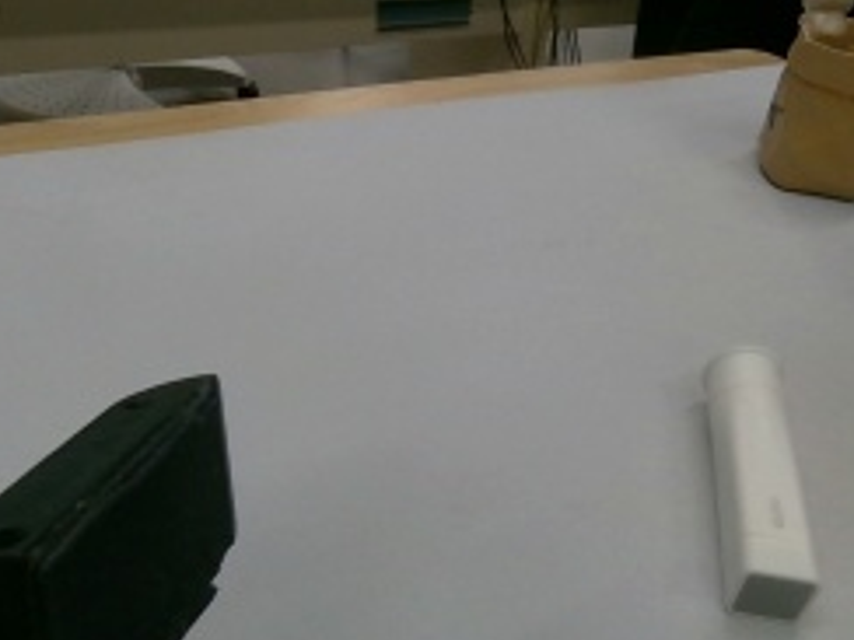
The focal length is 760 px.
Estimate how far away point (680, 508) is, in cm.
23.0
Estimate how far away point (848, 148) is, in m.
0.39
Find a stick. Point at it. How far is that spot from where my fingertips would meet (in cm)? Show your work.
Where the fingertips would meet: at (548, 411), depth ≈ 11.4 cm
Stick: at (761, 480), depth ≈ 21.2 cm
Forward = object depth − fingertip depth = 21.2 − 11.4 = 9.8 cm
Right of the fingertips ≈ 6.8 cm
Down from the fingertips ≈ 2.6 cm
Total distance = √(forward² + right² + down²) = √(9.8² + 6.8² + 2.6²) = 12.2 cm
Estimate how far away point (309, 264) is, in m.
0.32
